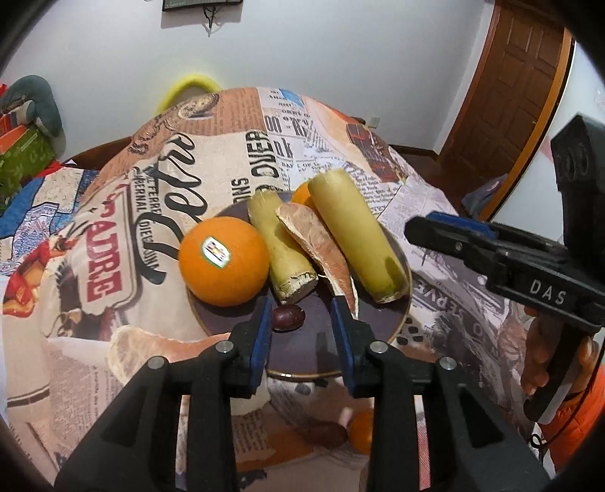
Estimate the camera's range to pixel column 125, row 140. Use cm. 53.2 cm.
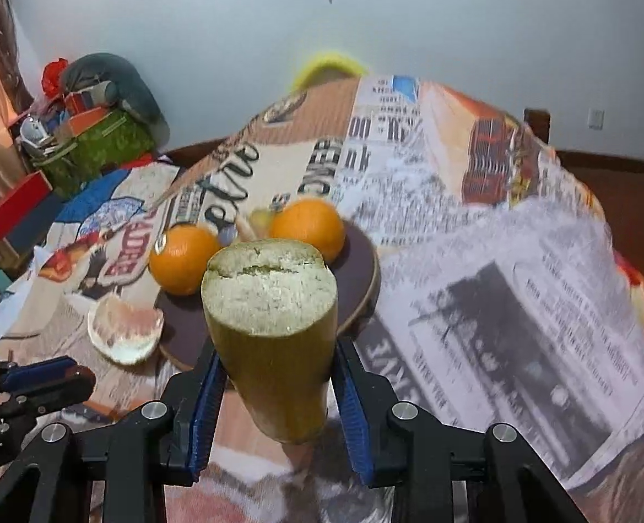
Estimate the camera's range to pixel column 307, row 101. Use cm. 55.8 cm.
